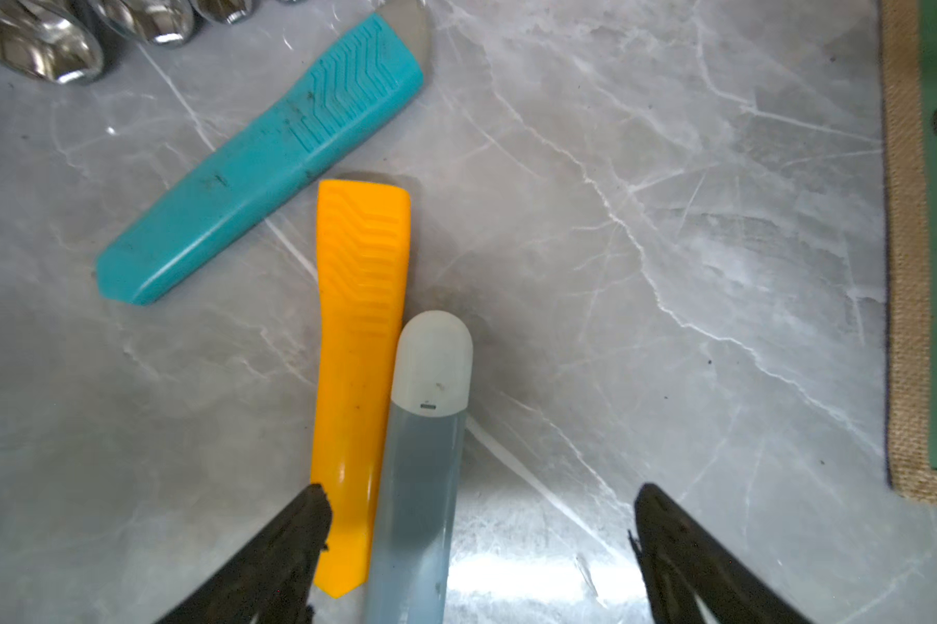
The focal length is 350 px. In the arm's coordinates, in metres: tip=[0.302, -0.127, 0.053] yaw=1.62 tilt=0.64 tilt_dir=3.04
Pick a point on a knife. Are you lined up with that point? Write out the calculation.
Knife: pixel (416, 487)
Where the gripper would land if lowered vertically: (468, 464)
Offset right in the image ≈ -0.019 m
Offset up in the image ≈ -0.002 m
Image right, in the arm's axes = (cos(yaw), sin(yaw)) = (cos(1.62), sin(1.62)) = (-0.049, 0.999)
Image up, in the arm's axes = (-sin(yaw), cos(yaw)) = (-0.999, -0.049)
Move = offset right × image right + offset up × image up = -0.019 × (-0.049, 0.999) + (-0.002) × (-0.999, -0.049) = (0.003, -0.019) m
Target = tip + move = (0.302, -0.127) + (0.003, -0.019) = (0.305, -0.146) m
Length of the move = √(0.003² + (-0.019)²) = 0.019 m
Lined up (within 0.02 m)? 0.019 < 0.02, so yes
